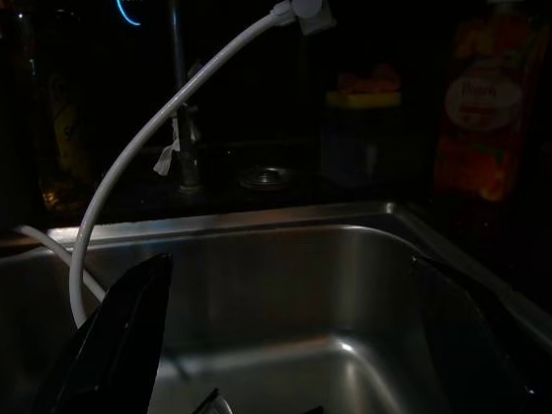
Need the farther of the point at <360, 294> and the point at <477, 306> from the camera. the point at <360, 294>
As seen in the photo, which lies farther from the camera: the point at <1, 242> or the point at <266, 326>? the point at <266, 326>
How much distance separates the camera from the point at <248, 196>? 0.506 m
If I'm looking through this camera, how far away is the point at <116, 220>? 0.466 m
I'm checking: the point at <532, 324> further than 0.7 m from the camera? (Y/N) N
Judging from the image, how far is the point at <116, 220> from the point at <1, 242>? 0.125 m
